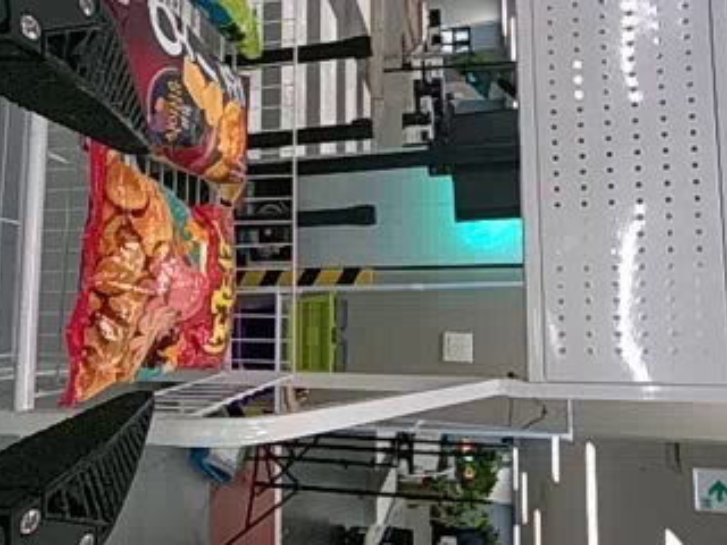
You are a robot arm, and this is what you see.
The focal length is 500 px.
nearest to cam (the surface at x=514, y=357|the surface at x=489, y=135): The surface at x=489, y=135.
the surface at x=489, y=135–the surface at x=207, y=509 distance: 2.06 metres.
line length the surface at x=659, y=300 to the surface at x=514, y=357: 1.66 metres.
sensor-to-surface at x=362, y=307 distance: 2.22 metres.
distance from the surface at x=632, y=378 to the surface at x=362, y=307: 1.75 metres.
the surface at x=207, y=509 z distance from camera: 2.30 metres.
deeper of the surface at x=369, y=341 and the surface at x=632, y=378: The surface at x=369, y=341.
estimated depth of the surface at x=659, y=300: 0.49 metres.
